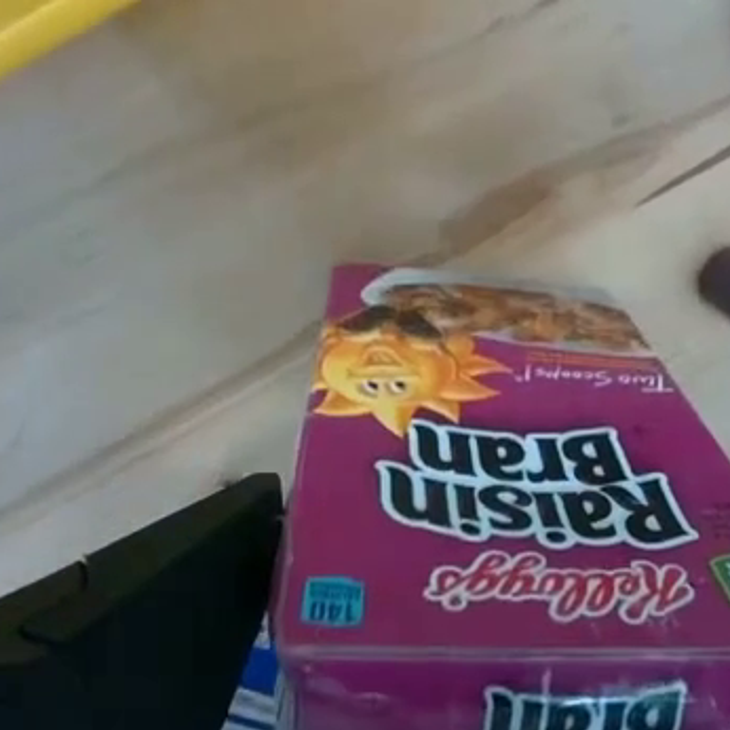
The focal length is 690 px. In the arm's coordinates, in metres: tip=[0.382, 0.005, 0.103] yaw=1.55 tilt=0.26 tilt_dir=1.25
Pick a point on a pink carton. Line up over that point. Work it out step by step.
Pink carton: pixel (530, 553)
Where the gripper would land: (530, 505)
Error right in the image ≈ -0.008 m
Error up in the image ≈ 0.010 m, after correcting for the viewing angle (in raw pixels, the point is below the landing spot)
Image right, in the arm's axes = (cos(yaw), sin(yaw)) = (cos(1.55), sin(1.55)) = (0.021, 1.000)
Image up, in the arm's axes = (-sin(yaw), cos(yaw)) = (-1.000, 0.021)
Move = error right × image right + error up × image up = -0.008 × (0.021, 1.000) + 0.010 × (-1.000, 0.021) = (-0.010, -0.008) m
Goal = tip + move = (0.382, 0.005) + (-0.010, -0.008) = (0.372, -0.003) m
Distance to move = √((-0.010)² + (-0.008)²) = 0.013 m
Lined up to begin with (within 0.02 m)? 0.013 < 0.02, so yes
